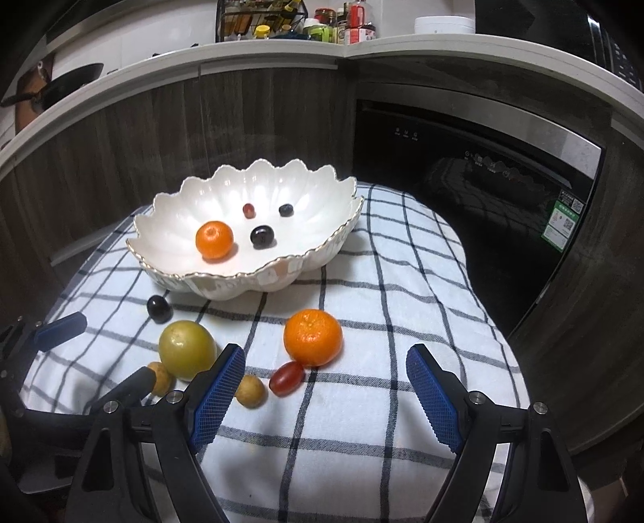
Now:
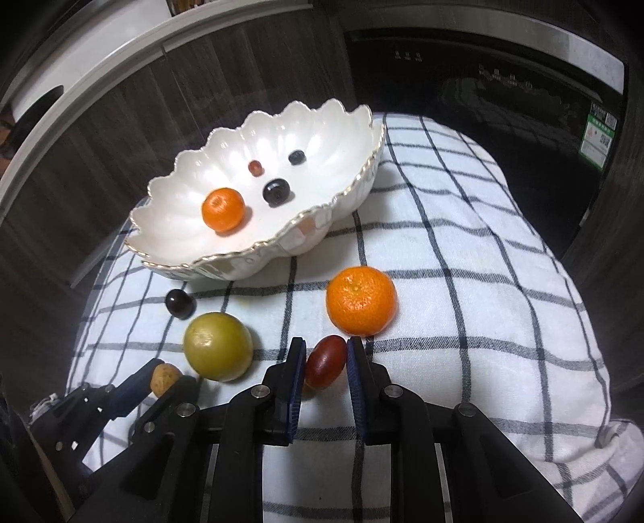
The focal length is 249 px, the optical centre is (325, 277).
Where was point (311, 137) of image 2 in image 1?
[302, 195]
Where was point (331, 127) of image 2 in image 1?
[321, 190]
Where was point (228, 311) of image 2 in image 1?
[201, 323]
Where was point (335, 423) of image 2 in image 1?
[274, 431]
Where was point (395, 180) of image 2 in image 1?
[364, 247]
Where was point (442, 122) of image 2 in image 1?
[422, 200]
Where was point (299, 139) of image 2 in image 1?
[292, 194]
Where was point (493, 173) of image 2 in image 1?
[454, 251]
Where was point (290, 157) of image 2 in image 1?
[280, 208]
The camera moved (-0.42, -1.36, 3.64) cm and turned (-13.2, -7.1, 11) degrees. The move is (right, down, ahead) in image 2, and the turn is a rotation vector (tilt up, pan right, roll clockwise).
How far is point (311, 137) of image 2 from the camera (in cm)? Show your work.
Match in image 1: (302, 195)
Lens distortion: too large to triangulate
Depth ≈ 28.7 cm
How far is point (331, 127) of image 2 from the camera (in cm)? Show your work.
Match in image 1: (321, 190)
Lens distortion: too large to triangulate
Depth ≈ 26.5 cm
